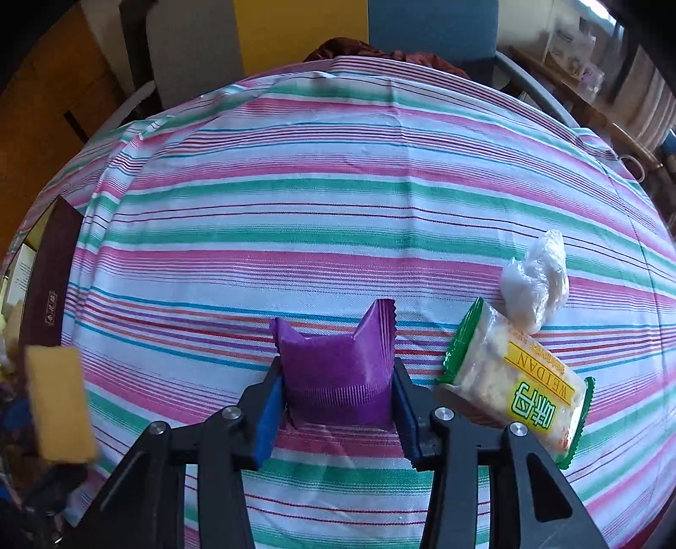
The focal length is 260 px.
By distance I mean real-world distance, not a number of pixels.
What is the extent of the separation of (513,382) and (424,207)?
0.121 metres

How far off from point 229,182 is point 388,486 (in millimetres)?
227

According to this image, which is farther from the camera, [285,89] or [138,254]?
[285,89]

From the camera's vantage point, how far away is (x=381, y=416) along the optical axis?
0.322 ft

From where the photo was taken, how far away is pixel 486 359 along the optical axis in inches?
4.14

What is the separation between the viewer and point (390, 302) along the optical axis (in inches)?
4.07

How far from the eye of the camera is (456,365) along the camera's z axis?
0.112 metres

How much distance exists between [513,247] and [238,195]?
0.659ft

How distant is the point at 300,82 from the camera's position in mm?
201

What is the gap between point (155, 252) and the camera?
0.159 metres

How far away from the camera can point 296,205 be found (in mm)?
166

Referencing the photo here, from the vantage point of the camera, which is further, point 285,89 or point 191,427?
point 285,89

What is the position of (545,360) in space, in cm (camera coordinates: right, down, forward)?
(11.0, 3.4, 10.1)

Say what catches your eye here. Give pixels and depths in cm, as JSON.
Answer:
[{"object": "green-edged biscuit packet", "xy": [513, 387], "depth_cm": 9.7}, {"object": "crumpled plastic bag", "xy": [536, 281], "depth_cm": 10.7}, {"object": "striped tablecloth", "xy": [338, 203], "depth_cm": 16.5}, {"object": "purple packet", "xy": [336, 376], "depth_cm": 9.4}]

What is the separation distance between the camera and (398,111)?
204 mm

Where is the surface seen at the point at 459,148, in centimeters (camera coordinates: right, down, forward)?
(10.9, -12.9, 18.4)

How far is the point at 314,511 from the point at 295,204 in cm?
18.5

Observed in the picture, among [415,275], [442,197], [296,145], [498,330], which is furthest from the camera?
[296,145]
